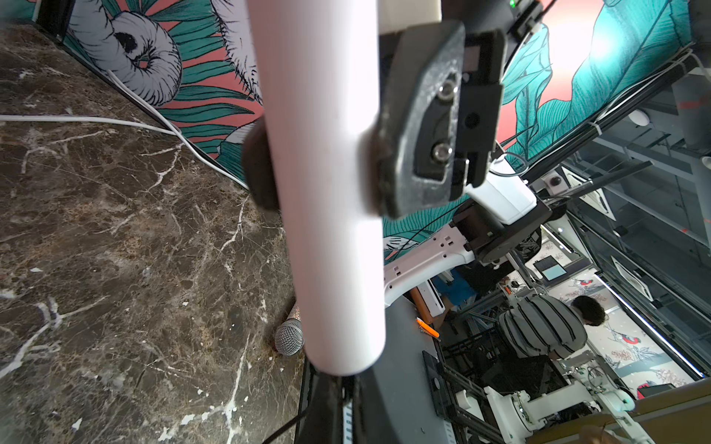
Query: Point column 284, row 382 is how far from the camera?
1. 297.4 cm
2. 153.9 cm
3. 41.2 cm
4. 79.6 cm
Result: 3
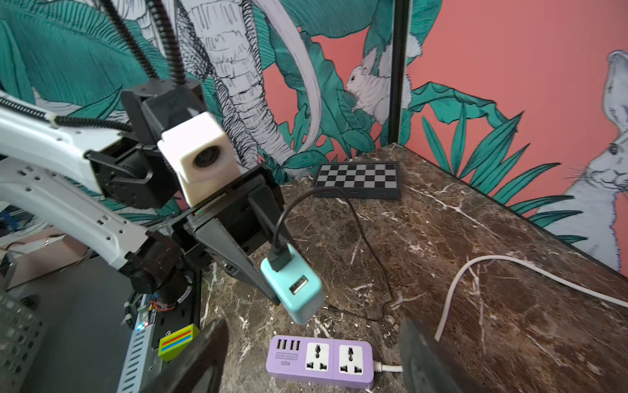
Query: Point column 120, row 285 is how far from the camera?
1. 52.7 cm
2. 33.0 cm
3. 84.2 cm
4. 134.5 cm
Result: 1
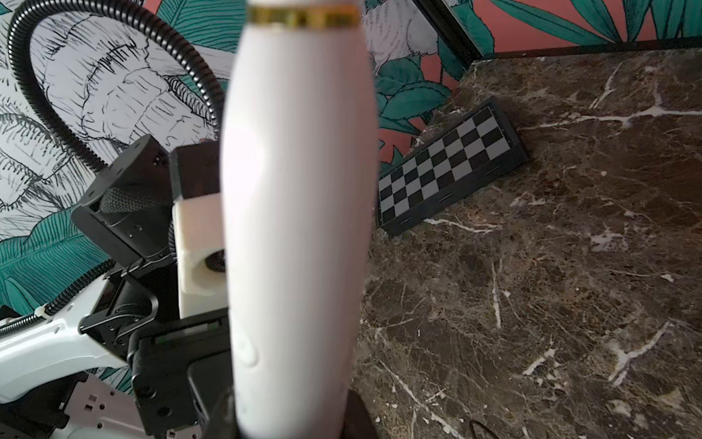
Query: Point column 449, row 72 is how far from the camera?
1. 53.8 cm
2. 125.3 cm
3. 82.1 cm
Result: 3
